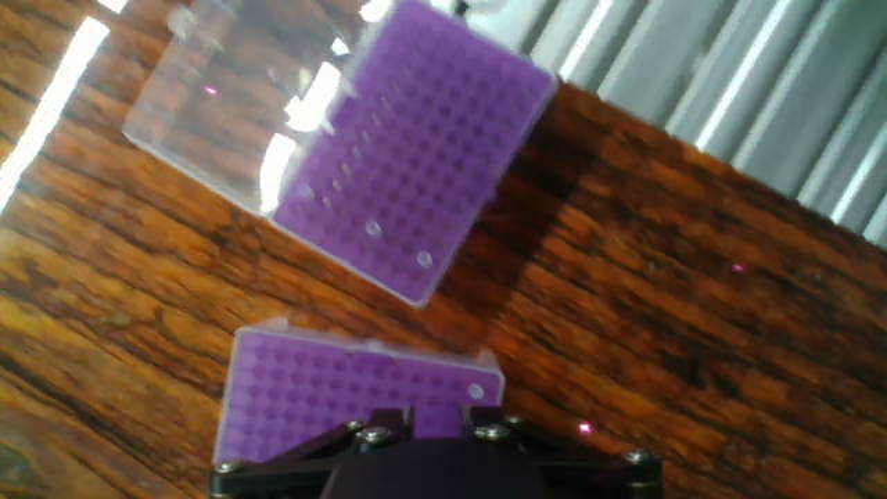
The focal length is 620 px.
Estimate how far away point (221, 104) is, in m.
0.325
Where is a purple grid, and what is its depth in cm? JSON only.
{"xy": [392, 187], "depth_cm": 28.2}
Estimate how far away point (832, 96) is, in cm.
32.5
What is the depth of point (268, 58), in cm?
32.4
